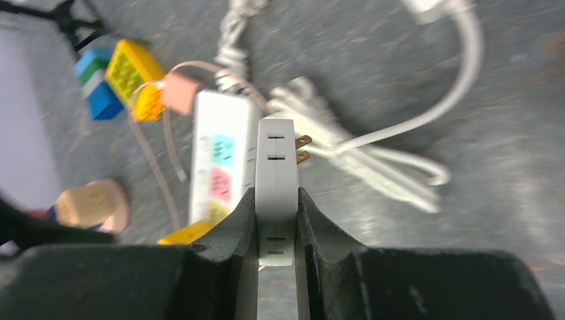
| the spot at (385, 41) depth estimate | 0.247 m. |
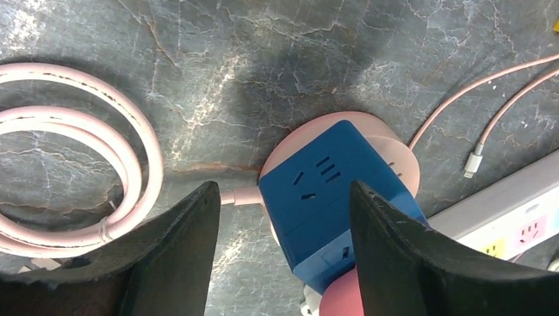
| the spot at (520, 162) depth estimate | 0.309 m. |
